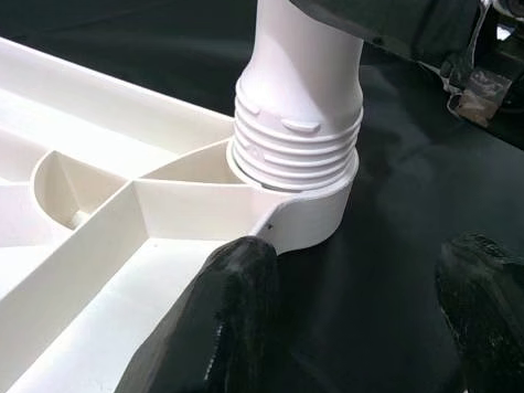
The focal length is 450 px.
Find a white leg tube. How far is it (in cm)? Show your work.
Location: (299, 93)
Opposite edges: (239, 79), (361, 94)
Size in pixels = sqrt((361 - 239)^2 + (94 - 79)^2) = 123 px
Physical size: about 4.7 cm
Distance from the camera = focal length * physical size / size in pixels = 450 * 4.7 / 123 = 17.2 cm
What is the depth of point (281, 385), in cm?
16.9
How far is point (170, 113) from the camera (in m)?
0.22
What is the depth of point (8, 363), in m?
0.14
